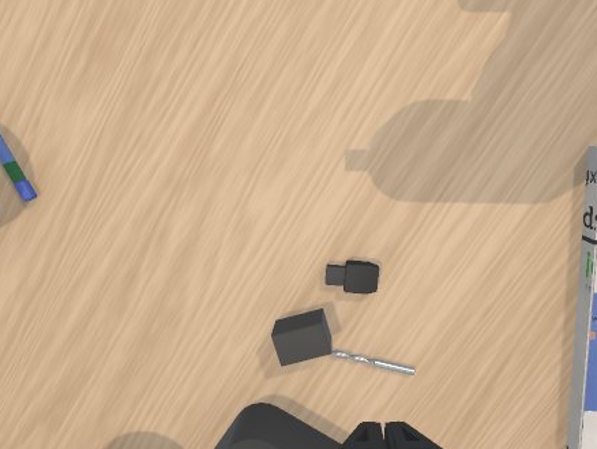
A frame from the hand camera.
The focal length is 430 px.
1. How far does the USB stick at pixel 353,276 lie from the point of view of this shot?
25.6 centimetres
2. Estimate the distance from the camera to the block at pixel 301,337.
25.3 centimetres
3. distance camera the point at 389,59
23.7 centimetres
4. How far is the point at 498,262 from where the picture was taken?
25.7 centimetres
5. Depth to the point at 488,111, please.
23.9 centimetres
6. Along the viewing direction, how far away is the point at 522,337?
26.6 centimetres
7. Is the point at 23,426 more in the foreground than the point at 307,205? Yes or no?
No
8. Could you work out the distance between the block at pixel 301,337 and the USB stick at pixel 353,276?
4.8 centimetres
